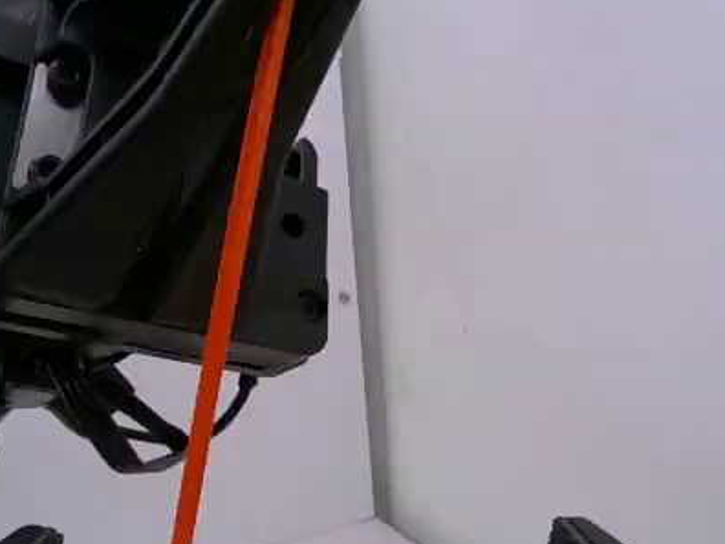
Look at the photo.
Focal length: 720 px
### Ranking the spot at pixel (405, 409) and the spot at pixel (292, 143) by distance from the camera, which comes out farther? Answer in a sentence.
Checking the spot at pixel (405, 409) against the spot at pixel (292, 143), the farther from the camera turns out to be the spot at pixel (405, 409).

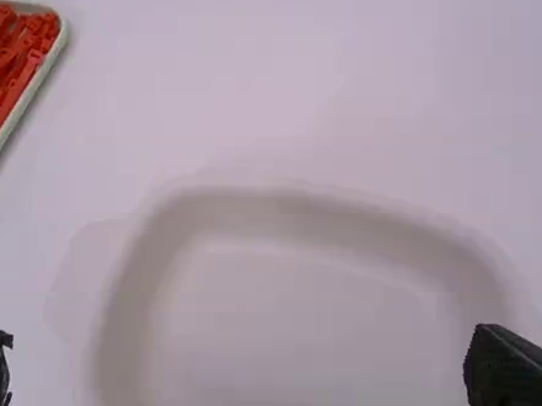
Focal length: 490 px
### Ranking the spot at pixel (180, 59) and the spot at pixel (174, 309) by distance from the camera, which comes out farther? Answer in a sentence.
Checking the spot at pixel (180, 59) against the spot at pixel (174, 309), the farther from the camera turns out to be the spot at pixel (180, 59).

